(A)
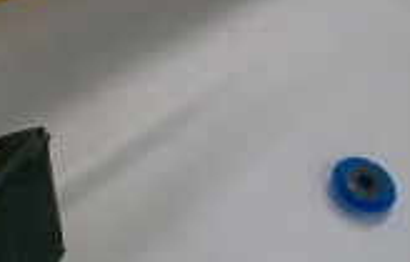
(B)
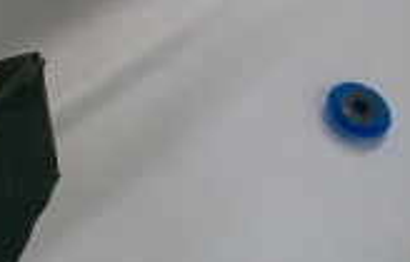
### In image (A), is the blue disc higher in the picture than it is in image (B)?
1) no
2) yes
1

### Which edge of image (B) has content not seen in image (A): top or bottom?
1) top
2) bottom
2

